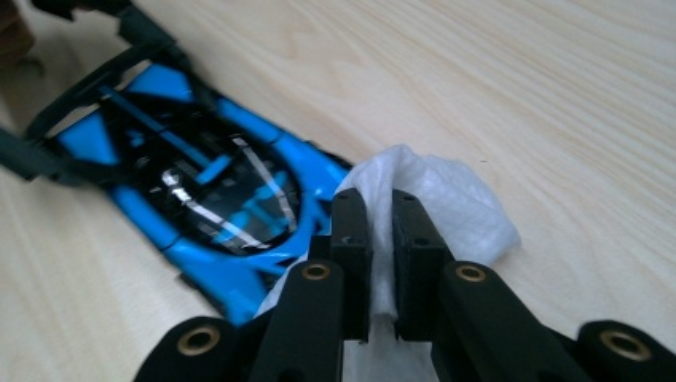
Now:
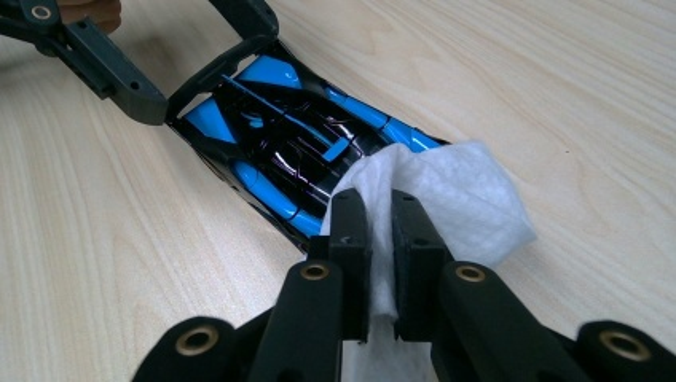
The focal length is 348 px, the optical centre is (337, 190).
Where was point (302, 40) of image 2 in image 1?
[219, 44]
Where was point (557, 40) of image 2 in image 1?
[480, 41]
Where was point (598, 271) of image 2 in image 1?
hidden
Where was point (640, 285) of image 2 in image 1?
[546, 304]
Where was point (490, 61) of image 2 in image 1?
[412, 64]
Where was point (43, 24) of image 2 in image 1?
moved
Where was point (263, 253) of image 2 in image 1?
[162, 287]
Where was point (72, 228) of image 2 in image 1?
out of view
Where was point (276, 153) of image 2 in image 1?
[166, 178]
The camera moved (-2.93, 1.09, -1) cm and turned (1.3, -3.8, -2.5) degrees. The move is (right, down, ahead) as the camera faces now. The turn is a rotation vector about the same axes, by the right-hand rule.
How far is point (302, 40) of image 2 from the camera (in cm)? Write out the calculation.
Same point in image 1: (219, 44)
Lens distortion: small
Without the rotation = (219, 44) rotated by (-1.3, 3.8, 2.5) degrees = (251, 52)
Disparity in x = 251 − 302 = -51 px
Pixels from centre = 251 − 337 = -86 px
Depth = (focal length × move right − pixels from centre × move ahead) / disparity = (348 × (-2.93) − (-86) × (-1)) / (-51) = (-1019.64 − 86) / (-51) = -1105.64 / (-51) = 21.7 cm
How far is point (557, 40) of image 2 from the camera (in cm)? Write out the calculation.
Same point in image 1: (480, 41)
Lens distortion: small
Without the rotation = (480, 41) rotated by (-1.3, 3.8, 2.5) degrees = (513, 53)
Disparity in x = 513 − 557 = -44 px
Pixels from centre = 513 − 337 = 176 px
Depth = (focal length × move right − pixels from centre × move ahead) / disparity = (348 × (-2.93) − 176 × (-1)) / (-44) = (-1019.64 − (-176)) / (-44) = -843.64 / (-44) = 19.2 cm
